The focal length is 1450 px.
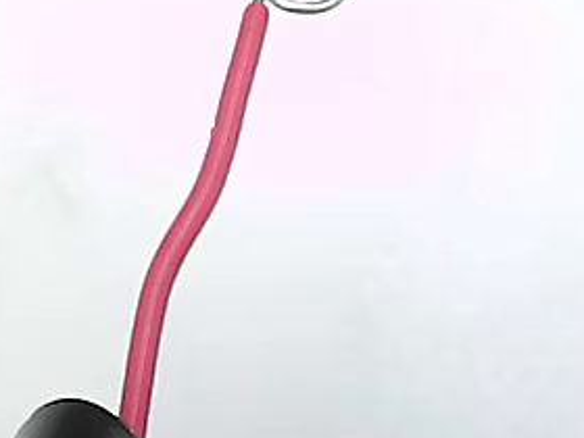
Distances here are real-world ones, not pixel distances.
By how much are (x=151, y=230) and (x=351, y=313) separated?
3.7 cm

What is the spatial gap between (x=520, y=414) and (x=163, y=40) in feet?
0.308

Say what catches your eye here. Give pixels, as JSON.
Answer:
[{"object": "red wire", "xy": [195, 201]}]

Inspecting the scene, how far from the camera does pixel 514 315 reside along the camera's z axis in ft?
0.788

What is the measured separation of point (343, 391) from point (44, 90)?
0.078m

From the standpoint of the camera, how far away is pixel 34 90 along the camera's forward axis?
0.849 ft

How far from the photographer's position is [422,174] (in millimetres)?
251

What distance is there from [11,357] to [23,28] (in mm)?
64

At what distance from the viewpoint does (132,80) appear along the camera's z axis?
10.21 inches

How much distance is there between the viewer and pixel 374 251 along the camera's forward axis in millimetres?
245

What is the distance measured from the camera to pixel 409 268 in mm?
244

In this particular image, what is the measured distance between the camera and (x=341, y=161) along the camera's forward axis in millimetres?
252

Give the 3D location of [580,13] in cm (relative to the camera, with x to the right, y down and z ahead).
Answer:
(5.4, -3.8, 26.3)

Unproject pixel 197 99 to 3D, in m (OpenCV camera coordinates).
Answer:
(-0.017, -0.021, 0.257)

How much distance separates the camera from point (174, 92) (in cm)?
25.8
